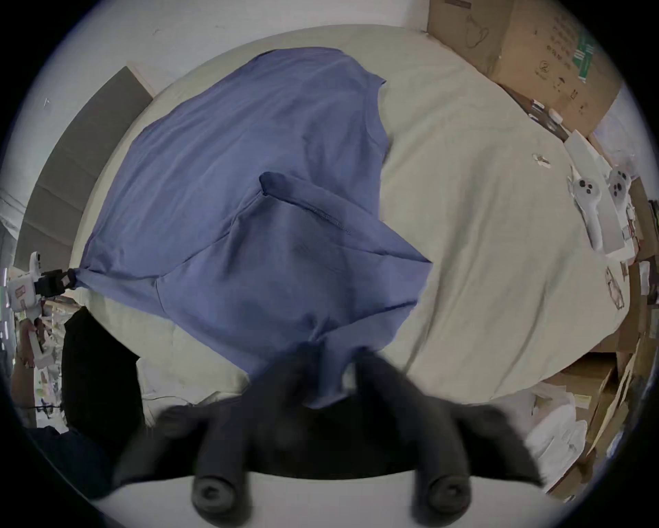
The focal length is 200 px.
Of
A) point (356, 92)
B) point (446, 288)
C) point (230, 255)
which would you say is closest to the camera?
point (446, 288)

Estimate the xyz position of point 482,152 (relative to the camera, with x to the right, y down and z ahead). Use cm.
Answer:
(16.8, -12.2, 14.6)

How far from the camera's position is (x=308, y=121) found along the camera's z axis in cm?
18.0

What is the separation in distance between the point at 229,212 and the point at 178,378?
0.18 metres

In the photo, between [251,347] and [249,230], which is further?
[249,230]

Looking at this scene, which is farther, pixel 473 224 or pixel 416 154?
pixel 416 154

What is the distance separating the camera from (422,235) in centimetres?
14.3

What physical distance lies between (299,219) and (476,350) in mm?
182

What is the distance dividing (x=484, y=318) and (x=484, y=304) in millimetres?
12

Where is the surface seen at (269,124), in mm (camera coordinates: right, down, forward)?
(-70, -163, 183)

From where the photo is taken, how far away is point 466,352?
0.394ft

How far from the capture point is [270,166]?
0.17 m

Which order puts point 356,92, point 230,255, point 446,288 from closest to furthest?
point 446,288 < point 230,255 < point 356,92

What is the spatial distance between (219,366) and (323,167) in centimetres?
20.1

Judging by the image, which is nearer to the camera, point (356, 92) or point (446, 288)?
point (446, 288)

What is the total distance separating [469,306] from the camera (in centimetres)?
12.7

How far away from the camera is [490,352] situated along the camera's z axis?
11.7cm

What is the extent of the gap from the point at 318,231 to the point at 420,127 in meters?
0.16

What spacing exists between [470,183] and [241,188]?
0.22m

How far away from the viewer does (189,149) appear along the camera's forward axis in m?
0.18

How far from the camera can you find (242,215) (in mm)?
156

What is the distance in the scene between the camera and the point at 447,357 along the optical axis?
0.396ft

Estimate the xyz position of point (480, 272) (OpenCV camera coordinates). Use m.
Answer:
(0.125, 0.007, 0.131)
